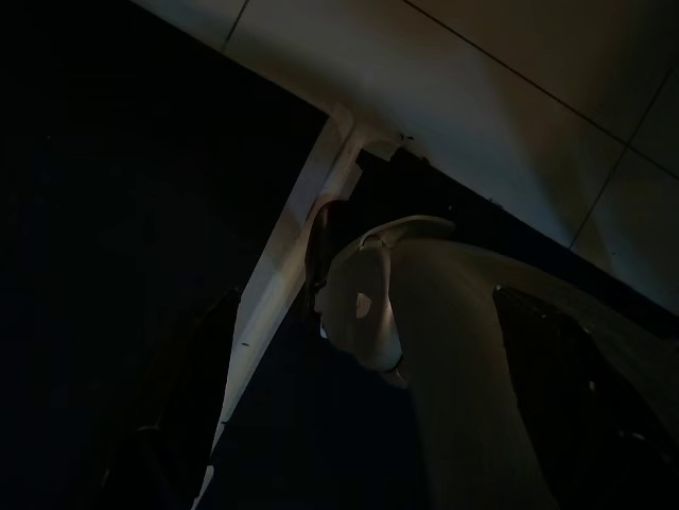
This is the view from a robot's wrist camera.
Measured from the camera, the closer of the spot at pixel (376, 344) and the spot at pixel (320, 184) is the spot at pixel (376, 344).
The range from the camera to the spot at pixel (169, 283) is 491 mm.
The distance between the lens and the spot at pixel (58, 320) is 474 mm.
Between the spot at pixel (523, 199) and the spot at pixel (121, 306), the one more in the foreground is the spot at pixel (121, 306).
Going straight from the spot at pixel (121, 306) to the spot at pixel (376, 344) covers 373 mm.
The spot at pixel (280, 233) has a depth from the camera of 508 mm.
